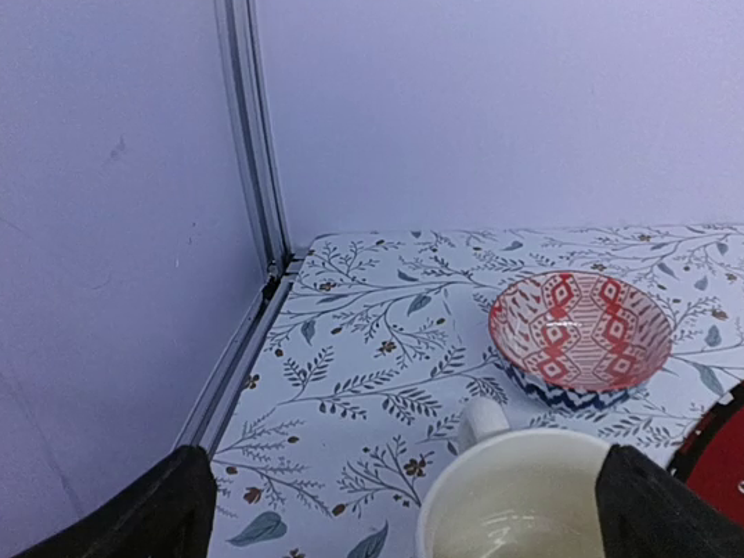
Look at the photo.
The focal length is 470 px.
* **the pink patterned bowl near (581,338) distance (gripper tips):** 10.1 inches
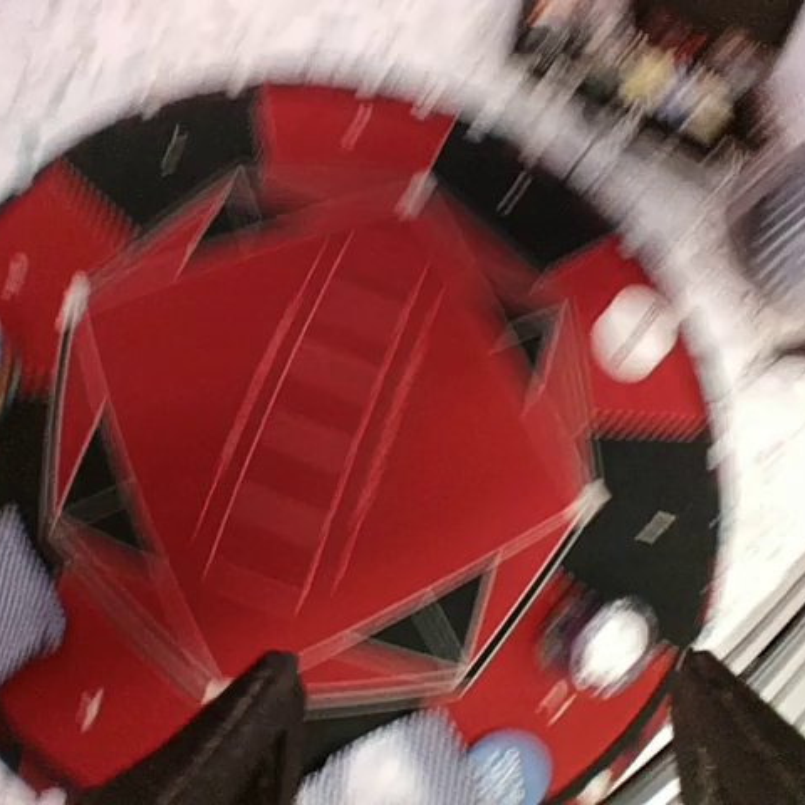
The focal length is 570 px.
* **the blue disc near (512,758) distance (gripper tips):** 7.4 inches
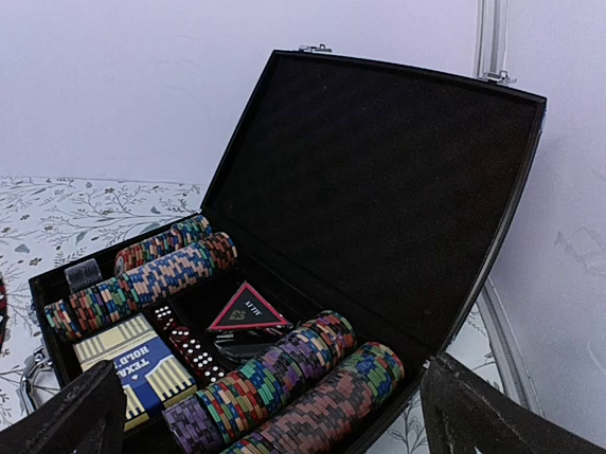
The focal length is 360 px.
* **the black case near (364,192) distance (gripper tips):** 8.4 inches
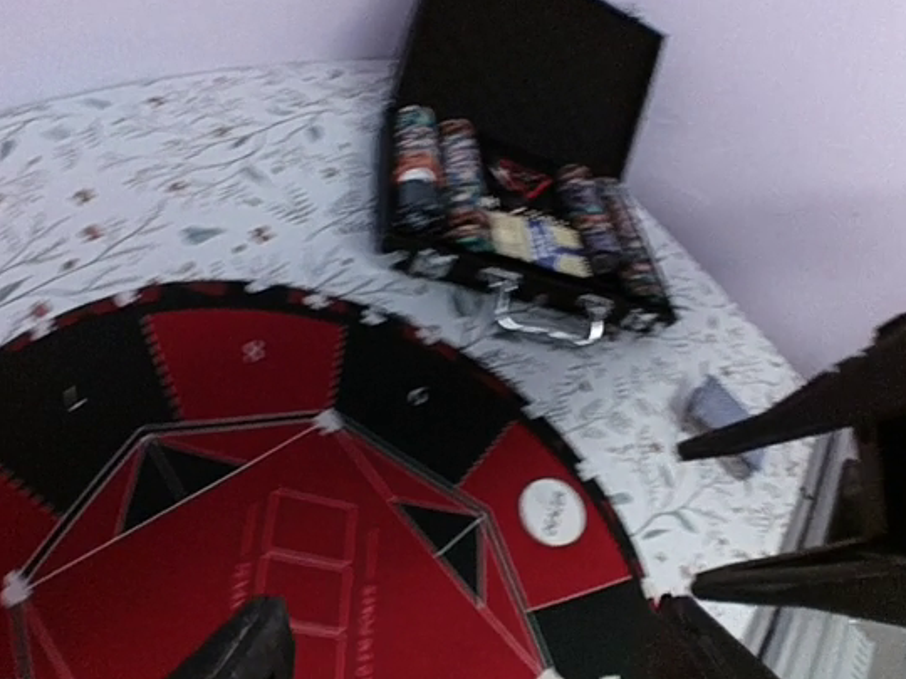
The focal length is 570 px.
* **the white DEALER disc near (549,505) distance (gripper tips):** 11.1 inches
